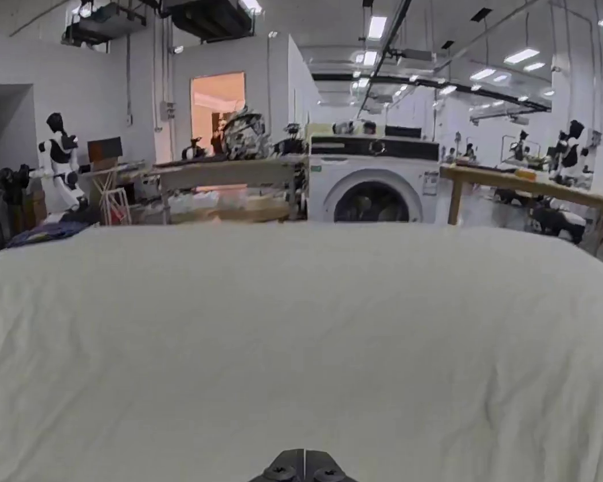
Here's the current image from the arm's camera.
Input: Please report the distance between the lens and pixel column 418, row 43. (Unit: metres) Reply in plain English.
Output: From the lens, pixel column 418, row 43 is about 7.508 metres away.
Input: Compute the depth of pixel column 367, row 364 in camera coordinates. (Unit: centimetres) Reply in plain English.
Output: The distance from the camera to pixel column 367, row 364 is 33.8 centimetres.
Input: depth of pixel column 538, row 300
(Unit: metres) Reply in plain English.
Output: Seen from the camera, pixel column 538, row 300 lies at a depth of 0.477 metres.
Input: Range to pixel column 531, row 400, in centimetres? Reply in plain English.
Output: In camera coordinates, pixel column 531, row 400 has a depth of 26.0 centimetres.
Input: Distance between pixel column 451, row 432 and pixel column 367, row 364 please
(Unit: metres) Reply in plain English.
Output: As the crow flies, pixel column 451, row 432 to pixel column 367, row 364 is 0.123 metres.
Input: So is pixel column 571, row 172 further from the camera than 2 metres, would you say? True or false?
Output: True
